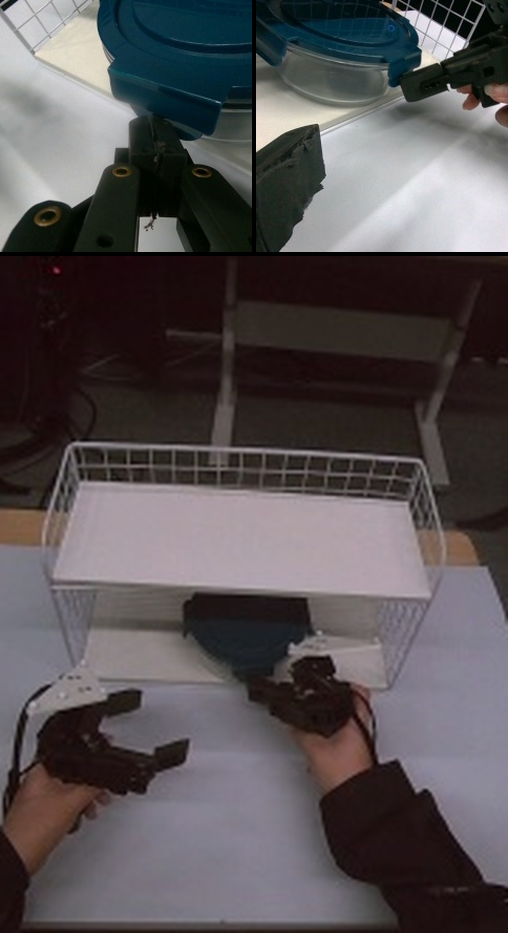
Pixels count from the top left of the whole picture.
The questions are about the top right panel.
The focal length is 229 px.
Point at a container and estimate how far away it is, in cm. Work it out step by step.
Position in the image: (333, 79)
Endpoints: (256, 52), (422, 52)
Span in pixels = 422 - 256 = 166 px
Actual span ≈ 14.8 cm
Distance from the camera = focal length × actual span / span in pixels = 229 × 14.8 / 166 = 20.4 cm
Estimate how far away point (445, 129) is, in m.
0.278
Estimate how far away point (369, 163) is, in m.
0.207
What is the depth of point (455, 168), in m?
0.238
